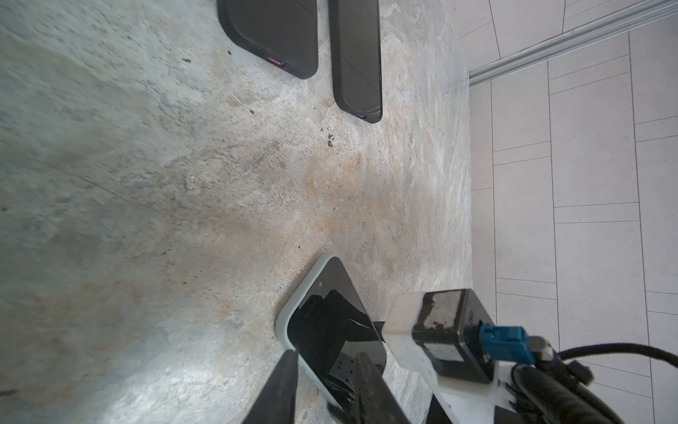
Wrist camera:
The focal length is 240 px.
range the pale phone case near [281, 327] to the point at [478, 89] (cm): 87
est. distance the point at [221, 66] to the point at [198, 89] (cm): 2
camera-nearest of the pale phone case near [281, 327] and the point at [478, 89]: pale phone case near [281, 327]
the point at [127, 177] to the point at [548, 163] straight line (cm): 83
the point at [548, 163] z-depth (cm): 60
